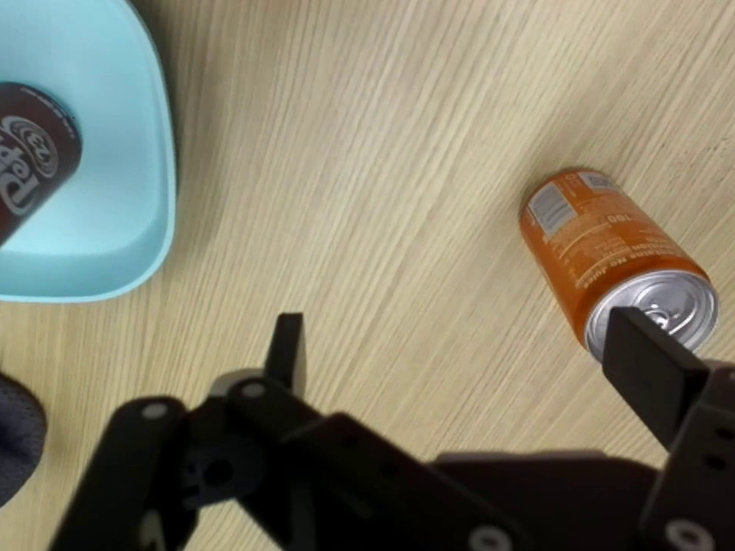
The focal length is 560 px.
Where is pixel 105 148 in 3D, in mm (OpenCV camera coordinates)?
(-138, -67, 289)

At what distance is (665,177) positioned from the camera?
1.024 ft

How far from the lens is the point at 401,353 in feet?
1.239

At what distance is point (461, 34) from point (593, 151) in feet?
0.318

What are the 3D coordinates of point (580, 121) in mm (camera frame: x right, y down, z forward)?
(111, -81, 294)

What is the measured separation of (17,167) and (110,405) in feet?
0.725

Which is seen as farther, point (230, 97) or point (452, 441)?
point (452, 441)

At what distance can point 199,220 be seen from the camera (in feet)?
1.044

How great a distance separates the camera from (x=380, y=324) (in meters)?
0.363

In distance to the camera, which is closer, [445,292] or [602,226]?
[602,226]

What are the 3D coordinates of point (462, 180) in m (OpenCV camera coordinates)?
(0.053, -0.053, 0.311)

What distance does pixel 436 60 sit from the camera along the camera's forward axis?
27.5cm

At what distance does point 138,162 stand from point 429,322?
0.652 ft

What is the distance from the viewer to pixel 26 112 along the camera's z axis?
0.809ft

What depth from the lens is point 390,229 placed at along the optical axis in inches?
12.82

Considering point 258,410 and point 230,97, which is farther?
point 230,97

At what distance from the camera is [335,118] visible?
0.948 feet

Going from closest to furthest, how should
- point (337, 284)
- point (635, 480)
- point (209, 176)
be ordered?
1. point (635, 480)
2. point (209, 176)
3. point (337, 284)

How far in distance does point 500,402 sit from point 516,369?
0.033 metres

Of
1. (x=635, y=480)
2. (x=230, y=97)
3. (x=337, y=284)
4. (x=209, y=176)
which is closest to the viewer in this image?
(x=635, y=480)

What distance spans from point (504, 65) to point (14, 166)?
227 millimetres

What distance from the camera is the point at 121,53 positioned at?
0.264m

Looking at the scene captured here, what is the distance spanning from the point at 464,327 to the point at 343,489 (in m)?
0.292
